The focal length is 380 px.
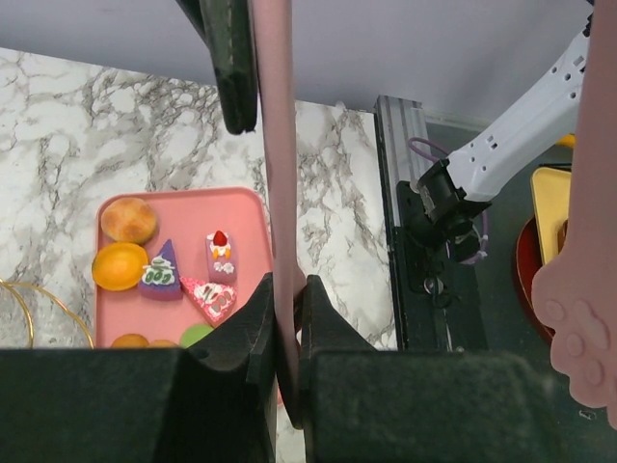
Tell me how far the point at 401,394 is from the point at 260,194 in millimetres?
559

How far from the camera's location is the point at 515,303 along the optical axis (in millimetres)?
580

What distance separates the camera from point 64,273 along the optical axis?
460 millimetres

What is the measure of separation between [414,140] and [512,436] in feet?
2.32

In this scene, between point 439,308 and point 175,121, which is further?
point 175,121

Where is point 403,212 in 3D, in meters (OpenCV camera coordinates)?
(0.147, -0.038, 0.606)

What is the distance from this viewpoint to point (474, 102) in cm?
75.1

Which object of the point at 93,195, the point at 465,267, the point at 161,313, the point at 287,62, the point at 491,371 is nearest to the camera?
the point at 491,371

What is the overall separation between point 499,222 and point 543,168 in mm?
131

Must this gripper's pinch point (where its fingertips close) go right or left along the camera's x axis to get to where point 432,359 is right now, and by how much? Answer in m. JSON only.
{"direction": "right", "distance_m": 0.018}

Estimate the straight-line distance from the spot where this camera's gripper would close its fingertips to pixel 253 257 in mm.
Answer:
381

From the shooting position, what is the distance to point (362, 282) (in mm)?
544

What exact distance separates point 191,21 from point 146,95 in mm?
611

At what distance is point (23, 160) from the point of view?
0.52 metres

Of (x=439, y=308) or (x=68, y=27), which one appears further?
(x=68, y=27)

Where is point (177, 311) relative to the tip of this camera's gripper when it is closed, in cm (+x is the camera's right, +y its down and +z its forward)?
(-15.8, 7.3, 31.5)

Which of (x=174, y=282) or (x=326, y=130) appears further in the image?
(x=326, y=130)

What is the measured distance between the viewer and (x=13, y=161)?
0.52 m

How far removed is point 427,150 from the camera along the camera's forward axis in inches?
27.45

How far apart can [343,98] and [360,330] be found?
1.518 ft

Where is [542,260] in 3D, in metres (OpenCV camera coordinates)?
(0.370, 0.040, 0.601)

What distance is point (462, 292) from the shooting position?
568 millimetres

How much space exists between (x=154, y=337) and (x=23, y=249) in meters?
0.20

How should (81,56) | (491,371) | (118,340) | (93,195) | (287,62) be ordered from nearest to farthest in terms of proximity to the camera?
1. (491,371)
2. (287,62)
3. (118,340)
4. (93,195)
5. (81,56)

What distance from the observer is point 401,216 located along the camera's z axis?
0.60 m

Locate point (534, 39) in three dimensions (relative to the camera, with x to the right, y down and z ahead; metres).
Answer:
(0.378, -0.334, 0.633)

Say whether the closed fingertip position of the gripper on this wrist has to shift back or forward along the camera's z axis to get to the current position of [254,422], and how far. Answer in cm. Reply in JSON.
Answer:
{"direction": "back", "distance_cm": 8.7}
